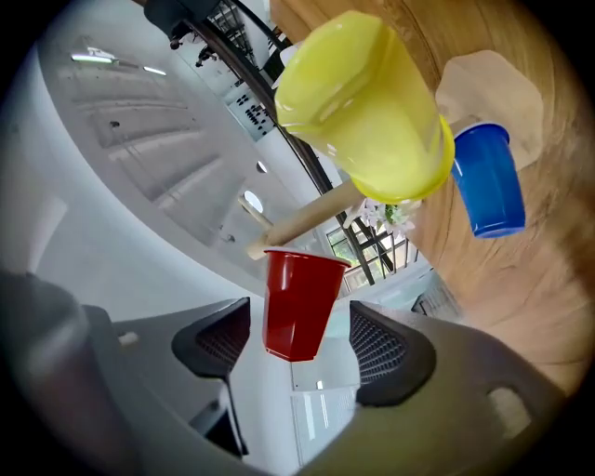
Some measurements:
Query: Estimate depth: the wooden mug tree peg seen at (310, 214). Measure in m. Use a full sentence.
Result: In this image, the depth of the wooden mug tree peg seen at (310, 214) is roughly 0.11 m.
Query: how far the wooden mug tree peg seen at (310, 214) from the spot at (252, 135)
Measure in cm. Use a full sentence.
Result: Measured point to point, the wooden mug tree peg seen at (310, 214) and the spot at (252, 135) are 778 cm apart.
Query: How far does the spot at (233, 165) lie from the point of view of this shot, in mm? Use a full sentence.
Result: The distance from the camera to the spot at (233, 165) is 5564 mm.
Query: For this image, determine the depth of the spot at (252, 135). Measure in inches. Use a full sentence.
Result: Relative to the camera, the spot at (252, 135) sits at a depth of 230 in.
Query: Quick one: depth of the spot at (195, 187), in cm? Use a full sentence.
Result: Seen from the camera, the spot at (195, 187) lies at a depth of 324 cm.
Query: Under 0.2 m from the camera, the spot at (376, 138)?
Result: Yes.
